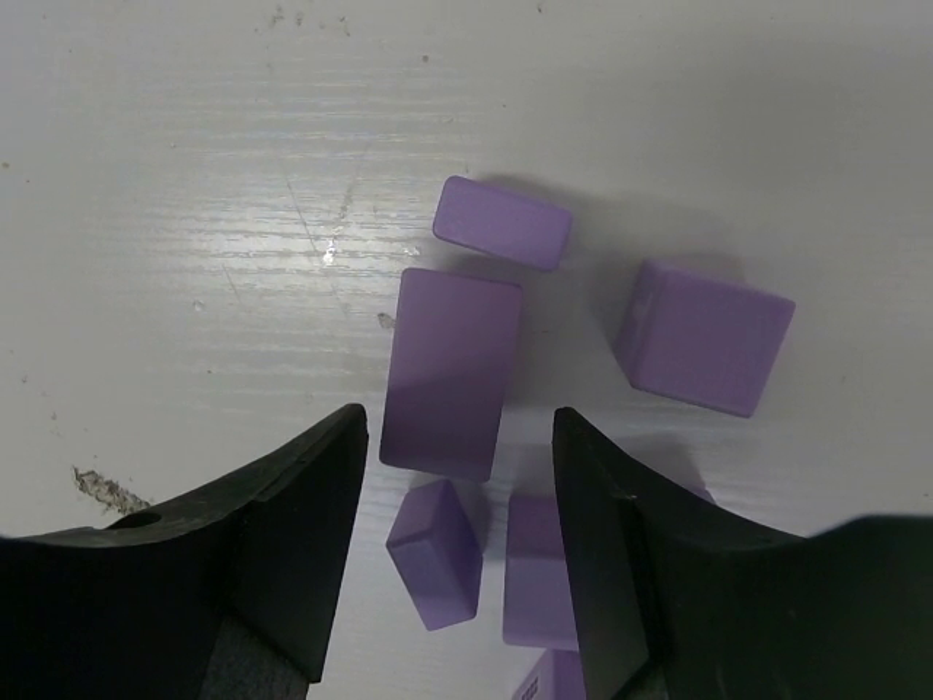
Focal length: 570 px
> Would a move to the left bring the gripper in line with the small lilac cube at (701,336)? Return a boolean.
False
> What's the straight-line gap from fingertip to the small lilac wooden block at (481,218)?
Around 5.2 centimetres, I'd say.
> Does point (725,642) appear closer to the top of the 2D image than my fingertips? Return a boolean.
False.
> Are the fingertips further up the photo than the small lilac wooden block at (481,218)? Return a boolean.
False.
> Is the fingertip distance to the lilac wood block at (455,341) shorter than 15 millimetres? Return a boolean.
False
